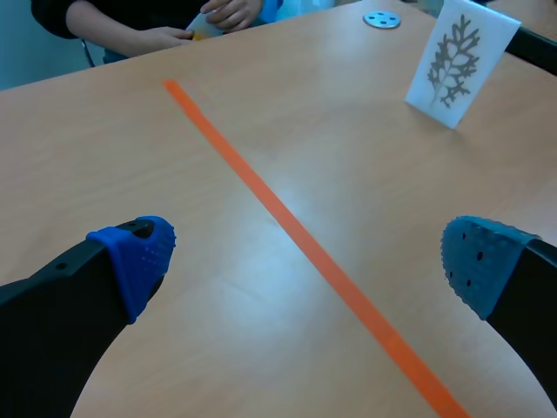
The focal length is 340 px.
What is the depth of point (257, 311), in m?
0.310
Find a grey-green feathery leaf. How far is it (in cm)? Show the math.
Position in the image: (452, 63)
Edge pixels: (435, 55), (476, 68)
Span in the image = sqrt((476 - 435)**2 + (68 - 55)**2) = 43 px
Real span ~ 5.7 cm
Distance = focal length * real span / span in the image = 340 * 5.7 / 43 = 45.1 cm
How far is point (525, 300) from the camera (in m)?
0.082
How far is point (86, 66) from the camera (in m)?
0.976
